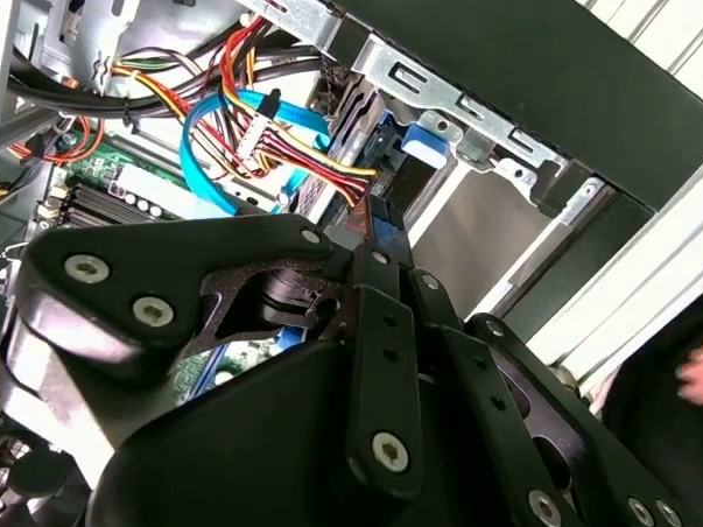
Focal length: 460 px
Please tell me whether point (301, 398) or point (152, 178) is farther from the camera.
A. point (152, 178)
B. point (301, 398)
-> A.
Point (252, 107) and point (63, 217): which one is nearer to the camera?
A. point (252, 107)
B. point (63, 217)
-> A.
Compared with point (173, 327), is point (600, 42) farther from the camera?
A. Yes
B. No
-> A.
